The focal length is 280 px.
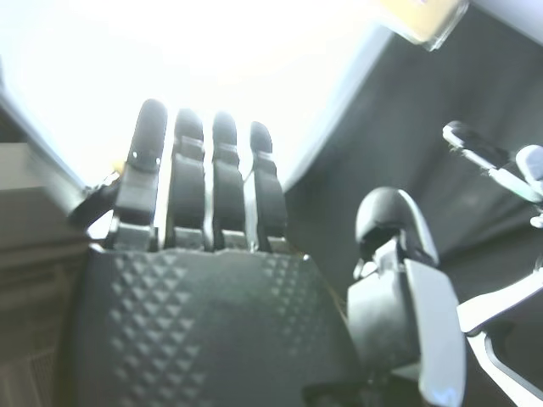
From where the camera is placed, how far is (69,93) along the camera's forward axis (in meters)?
0.347

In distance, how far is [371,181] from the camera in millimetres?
1009

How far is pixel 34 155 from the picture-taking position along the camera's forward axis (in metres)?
0.367

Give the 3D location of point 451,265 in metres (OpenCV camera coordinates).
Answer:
(0.599, 0.144, 0.979)

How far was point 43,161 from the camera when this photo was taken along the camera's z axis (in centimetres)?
37.6

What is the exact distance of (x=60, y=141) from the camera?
0.374 m

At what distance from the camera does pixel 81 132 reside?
15.08 inches

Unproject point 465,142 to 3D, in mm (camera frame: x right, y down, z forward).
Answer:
(304, -136, 459)

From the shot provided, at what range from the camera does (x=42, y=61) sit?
0.313 meters

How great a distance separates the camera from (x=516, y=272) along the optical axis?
0.863 m

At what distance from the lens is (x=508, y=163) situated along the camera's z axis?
0.437 metres
